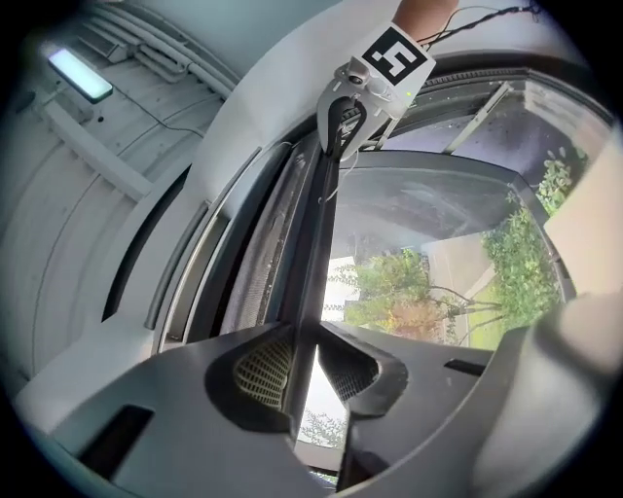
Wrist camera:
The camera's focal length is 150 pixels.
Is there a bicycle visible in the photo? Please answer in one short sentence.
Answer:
No, there is no bicycle visible in the photo.
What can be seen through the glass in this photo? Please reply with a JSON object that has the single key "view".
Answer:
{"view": "green plants"}
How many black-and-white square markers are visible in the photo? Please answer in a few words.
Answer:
One marker.
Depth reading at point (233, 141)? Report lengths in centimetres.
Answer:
44.3 centimetres
